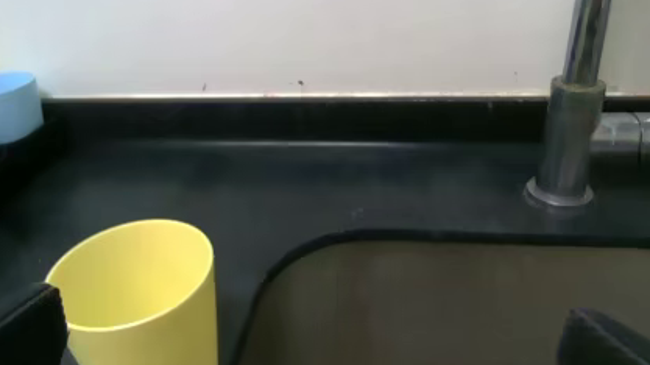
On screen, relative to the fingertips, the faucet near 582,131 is higher.
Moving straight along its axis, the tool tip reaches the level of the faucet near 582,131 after 25 cm.
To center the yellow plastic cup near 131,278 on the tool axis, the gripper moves 10 cm left and 11 cm down.
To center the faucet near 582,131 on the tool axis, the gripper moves 18 cm right and 8 cm down.
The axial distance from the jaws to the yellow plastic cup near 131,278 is 13 cm.
